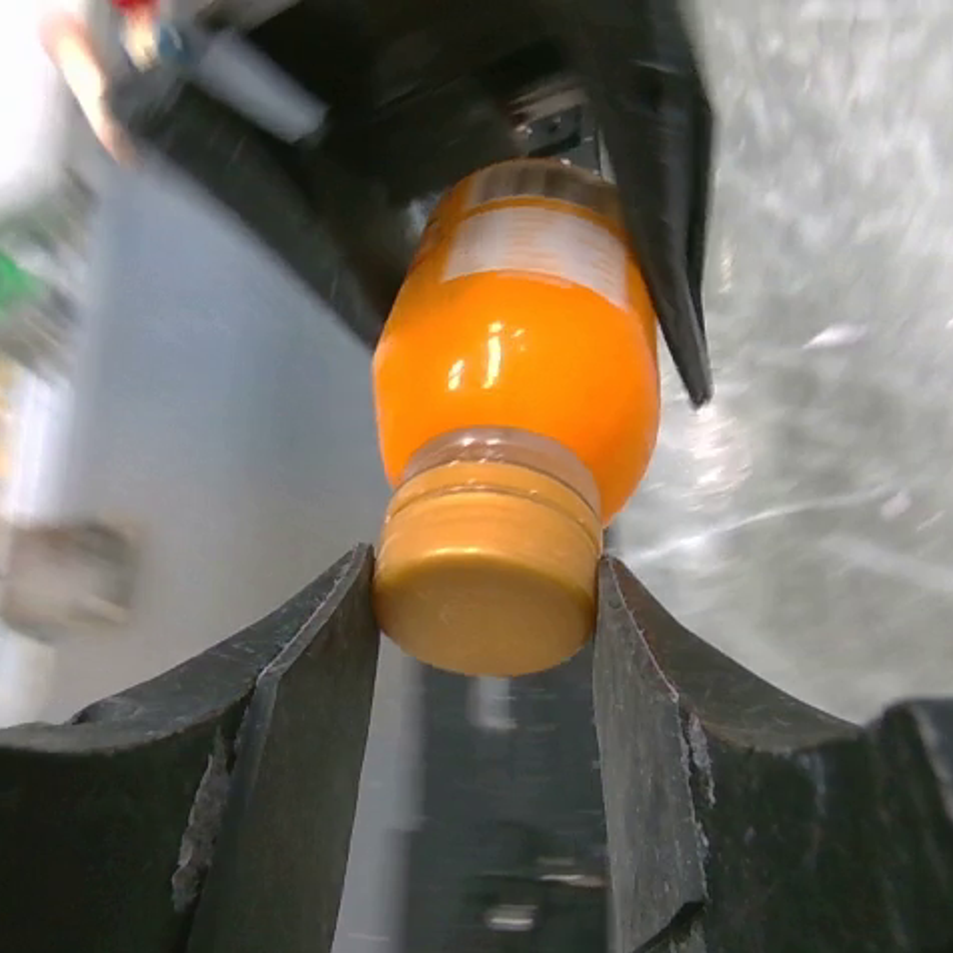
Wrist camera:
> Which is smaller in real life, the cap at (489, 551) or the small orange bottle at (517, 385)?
The cap.
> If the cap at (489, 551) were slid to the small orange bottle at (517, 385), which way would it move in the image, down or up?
Up.
